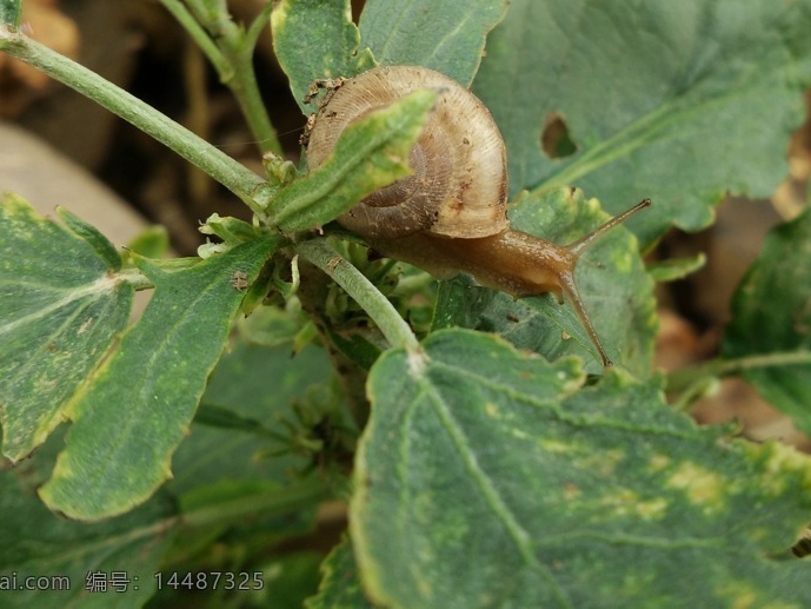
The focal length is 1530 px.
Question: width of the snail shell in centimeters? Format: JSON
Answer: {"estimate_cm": 1.6}

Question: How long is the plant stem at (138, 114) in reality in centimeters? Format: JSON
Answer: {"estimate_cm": 2.1}

